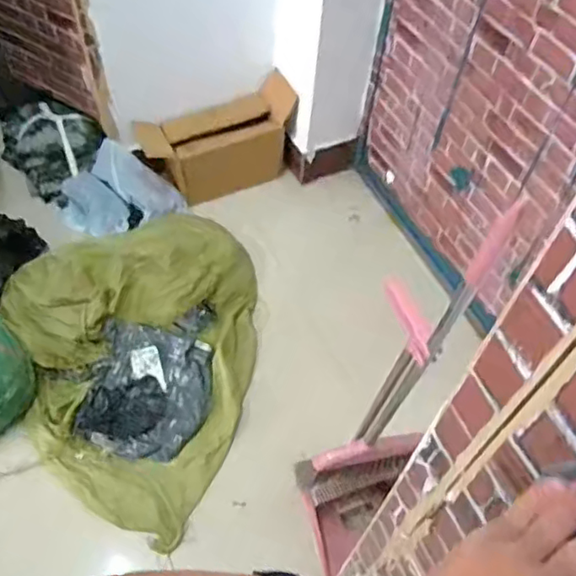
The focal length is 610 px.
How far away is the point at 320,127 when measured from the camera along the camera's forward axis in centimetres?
193.1

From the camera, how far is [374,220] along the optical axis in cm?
199.1

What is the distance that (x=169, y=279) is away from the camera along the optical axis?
1.62 meters

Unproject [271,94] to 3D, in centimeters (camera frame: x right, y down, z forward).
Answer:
(-7.4, -56.5, 193.7)

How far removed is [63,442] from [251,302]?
0.64m

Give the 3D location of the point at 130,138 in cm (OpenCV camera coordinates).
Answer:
(-50.8, -45.0, 191.9)

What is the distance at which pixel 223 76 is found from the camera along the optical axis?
192.0 cm

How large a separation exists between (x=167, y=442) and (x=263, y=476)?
1.755ft

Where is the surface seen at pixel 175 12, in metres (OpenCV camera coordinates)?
(-0.337, -0.761, 1.806)

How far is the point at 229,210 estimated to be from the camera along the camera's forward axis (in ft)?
6.60

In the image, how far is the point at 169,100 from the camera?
6.327 feet

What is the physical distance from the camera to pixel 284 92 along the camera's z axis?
1927mm

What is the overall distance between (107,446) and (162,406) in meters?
0.17

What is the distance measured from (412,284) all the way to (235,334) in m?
0.62

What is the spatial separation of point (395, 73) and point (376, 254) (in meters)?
0.51

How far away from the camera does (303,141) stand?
1.95m

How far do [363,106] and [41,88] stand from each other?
100.4 cm

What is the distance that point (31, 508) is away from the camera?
1397mm
